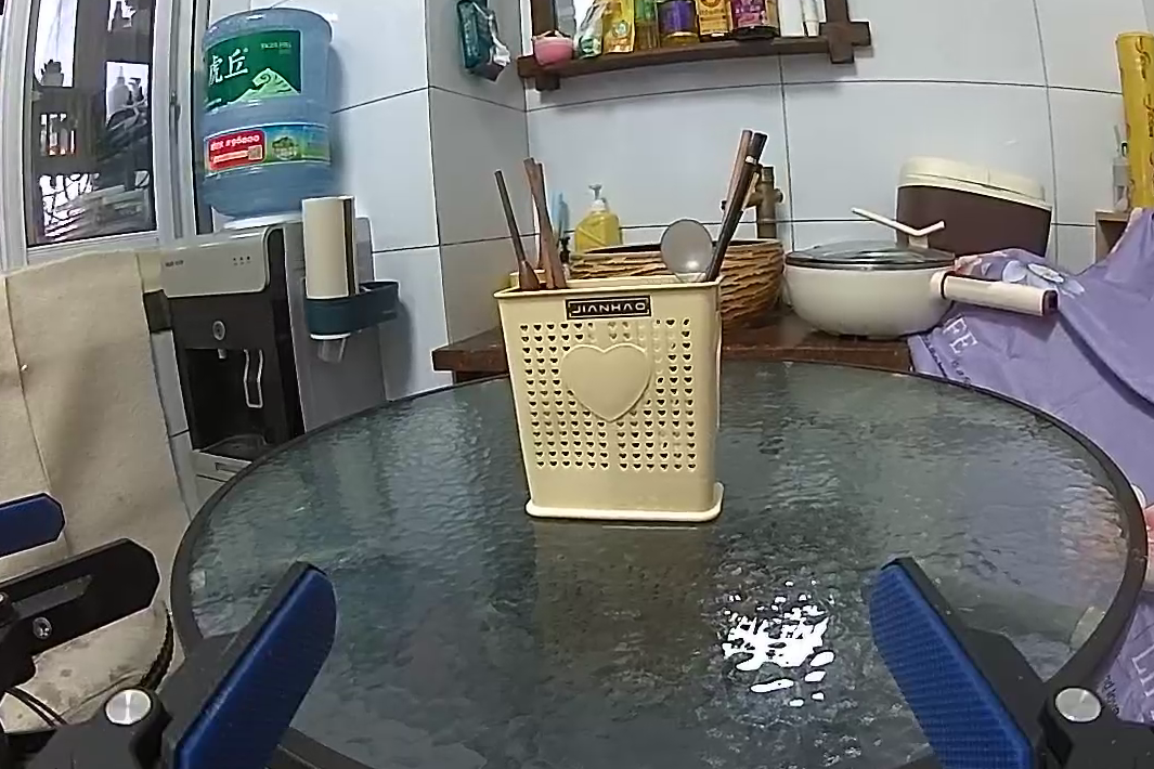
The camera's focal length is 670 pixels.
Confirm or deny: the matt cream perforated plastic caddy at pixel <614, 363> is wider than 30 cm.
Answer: no
